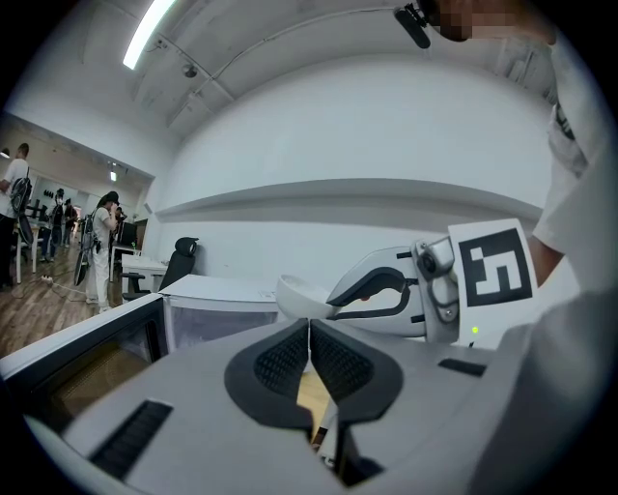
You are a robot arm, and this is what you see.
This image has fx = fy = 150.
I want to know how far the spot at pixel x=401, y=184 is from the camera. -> From the viewpoint of this photo, the spot at pixel x=401, y=184 is 536 millimeters away.
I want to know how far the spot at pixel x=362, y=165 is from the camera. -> From the viewpoint of this photo, the spot at pixel x=362, y=165 is 570 millimeters away.
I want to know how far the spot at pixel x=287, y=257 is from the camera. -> From the viewpoint of this photo, the spot at pixel x=287, y=257 is 825 millimeters away.
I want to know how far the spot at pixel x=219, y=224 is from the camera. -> From the viewpoint of this photo, the spot at pixel x=219, y=224 is 1110 millimeters away.
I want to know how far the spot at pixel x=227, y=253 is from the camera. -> From the viewpoint of this photo, the spot at pixel x=227, y=253 is 1020 millimeters away.
